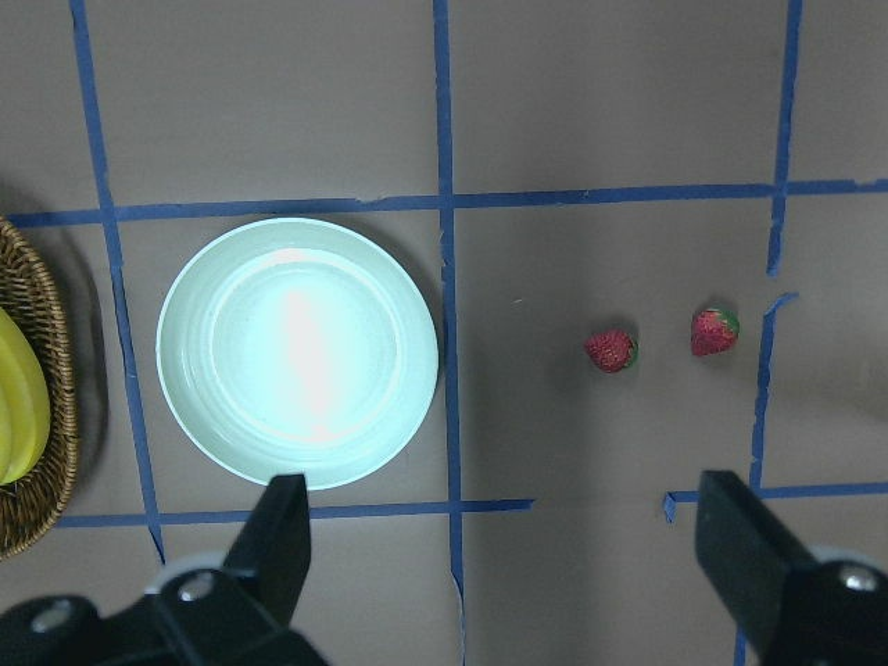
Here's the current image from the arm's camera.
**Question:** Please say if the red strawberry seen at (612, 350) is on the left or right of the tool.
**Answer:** Should be right.

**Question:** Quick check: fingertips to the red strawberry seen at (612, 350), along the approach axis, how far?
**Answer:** 11.7 in or so.

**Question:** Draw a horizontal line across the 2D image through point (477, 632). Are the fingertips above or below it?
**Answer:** In the 2D image, the fingertips are above point (477, 632).

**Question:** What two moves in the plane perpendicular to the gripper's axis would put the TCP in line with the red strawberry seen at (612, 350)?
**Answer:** Move the gripper 3.6 in right and 1.4 in down.

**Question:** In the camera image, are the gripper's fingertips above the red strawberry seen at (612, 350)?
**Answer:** No.

